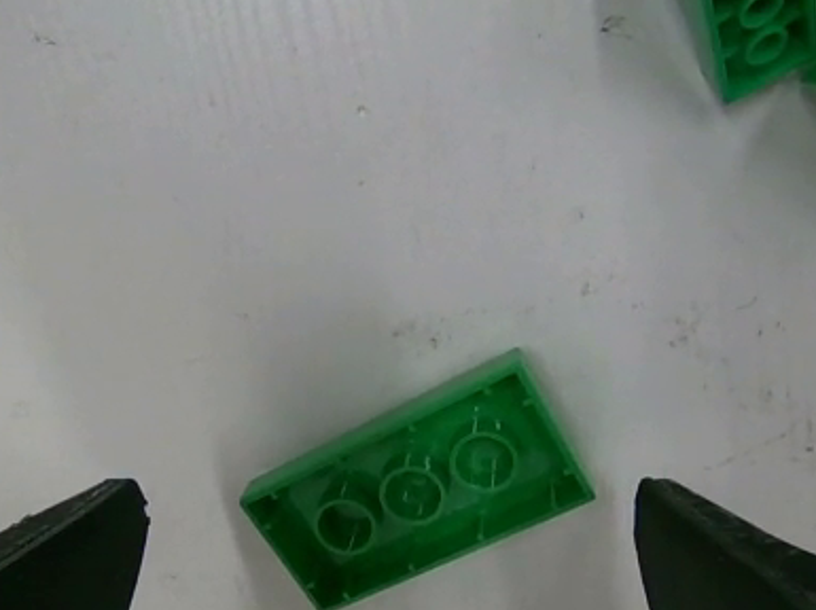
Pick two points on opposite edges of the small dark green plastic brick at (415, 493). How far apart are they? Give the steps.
Physical size ≈ 3.3 cm
Endpoints: (379, 418), (448, 561)
Size in the image = √((448 - 379)² + (561 - 418)²) = 159 px
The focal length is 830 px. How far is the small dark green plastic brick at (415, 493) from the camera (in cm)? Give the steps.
Depth = focal length · physical size / size in the image = 830 · 3.3 / 159 = 17.2 cm
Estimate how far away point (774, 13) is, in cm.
11.9
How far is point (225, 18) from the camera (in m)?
0.14
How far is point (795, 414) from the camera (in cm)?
15.9
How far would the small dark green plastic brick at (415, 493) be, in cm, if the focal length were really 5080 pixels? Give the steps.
Depth = focal length · physical size / size in the image = 5080 · 3.3 / 159 = 105.4 cm
